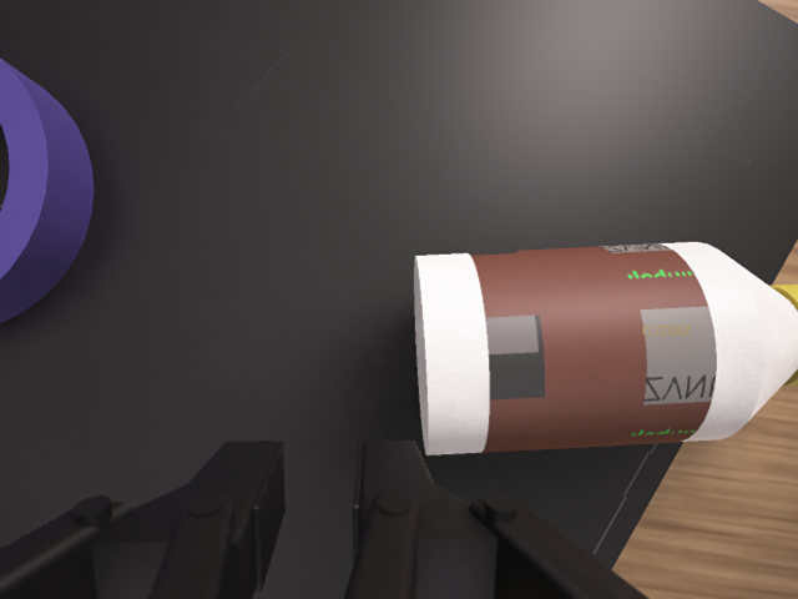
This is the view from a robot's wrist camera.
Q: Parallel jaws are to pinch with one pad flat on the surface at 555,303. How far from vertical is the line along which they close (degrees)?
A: 22 degrees
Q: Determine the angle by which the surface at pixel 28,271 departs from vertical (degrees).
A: 0 degrees
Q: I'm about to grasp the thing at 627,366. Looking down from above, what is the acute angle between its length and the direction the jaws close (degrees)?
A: 3 degrees
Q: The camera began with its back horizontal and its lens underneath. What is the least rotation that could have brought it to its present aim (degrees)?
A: 5 degrees
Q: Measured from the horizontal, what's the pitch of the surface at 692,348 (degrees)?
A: 3 degrees
